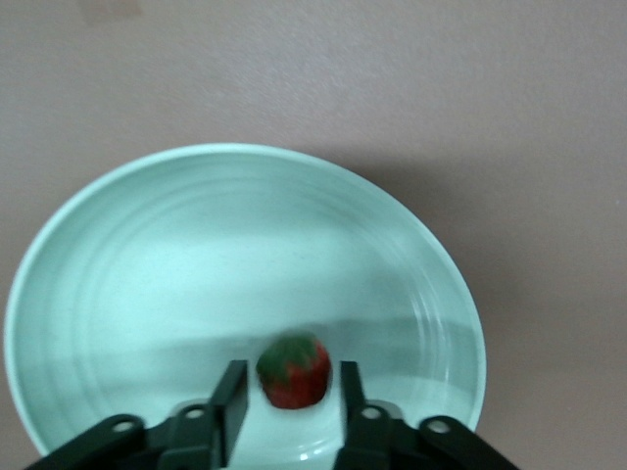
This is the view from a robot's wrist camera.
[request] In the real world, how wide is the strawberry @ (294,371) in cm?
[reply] 3.1
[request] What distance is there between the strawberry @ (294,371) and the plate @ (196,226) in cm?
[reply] 7.3
